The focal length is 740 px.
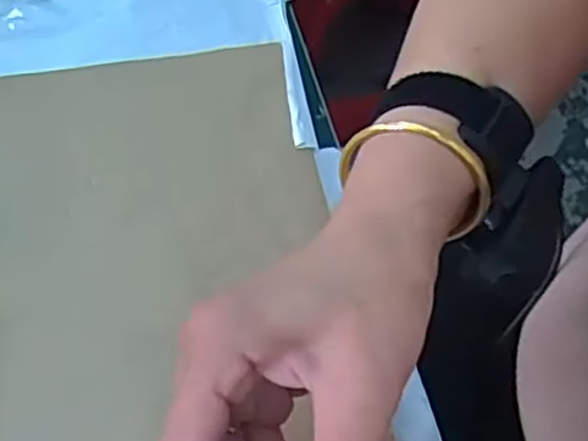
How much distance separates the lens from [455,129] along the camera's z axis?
1.054 feet

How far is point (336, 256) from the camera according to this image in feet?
0.904

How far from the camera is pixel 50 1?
49.3cm

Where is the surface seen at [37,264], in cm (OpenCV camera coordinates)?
(-14.0, 2.4, 38.8)

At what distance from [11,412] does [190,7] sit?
293 mm

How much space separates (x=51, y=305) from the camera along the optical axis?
14.93 inches

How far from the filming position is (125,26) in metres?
0.484

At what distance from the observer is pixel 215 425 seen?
25.1 cm

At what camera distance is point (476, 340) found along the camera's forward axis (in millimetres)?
429

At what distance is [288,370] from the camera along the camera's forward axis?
25.7 cm

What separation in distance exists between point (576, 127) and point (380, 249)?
0.574ft

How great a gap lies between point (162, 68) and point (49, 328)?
192 mm

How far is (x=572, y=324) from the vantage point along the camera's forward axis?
0.387m

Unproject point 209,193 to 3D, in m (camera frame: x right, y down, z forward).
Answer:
(-0.050, -0.016, 0.427)

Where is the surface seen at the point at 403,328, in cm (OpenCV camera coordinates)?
(3.5, 3.6, 25.8)
